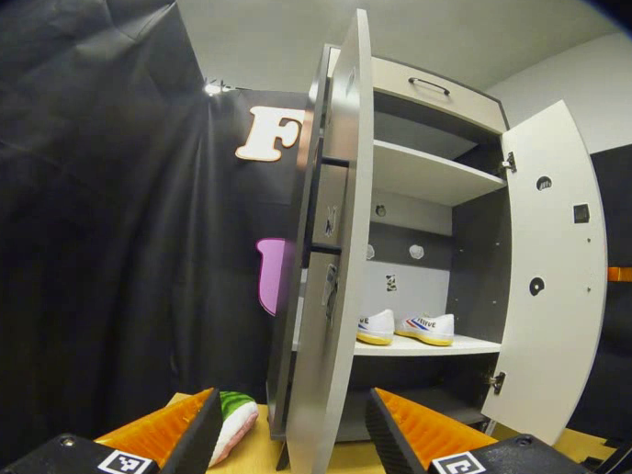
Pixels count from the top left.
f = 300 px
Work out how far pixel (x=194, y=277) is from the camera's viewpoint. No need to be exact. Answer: 950 mm.
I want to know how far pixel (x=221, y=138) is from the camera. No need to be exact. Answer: 1042 mm.
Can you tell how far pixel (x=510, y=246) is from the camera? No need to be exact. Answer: 572 mm.
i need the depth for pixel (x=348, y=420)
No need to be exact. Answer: 457 mm.
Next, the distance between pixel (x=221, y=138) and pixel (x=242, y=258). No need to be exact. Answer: 538 mm.
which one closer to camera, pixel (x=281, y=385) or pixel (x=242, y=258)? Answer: Pixel (x=281, y=385).
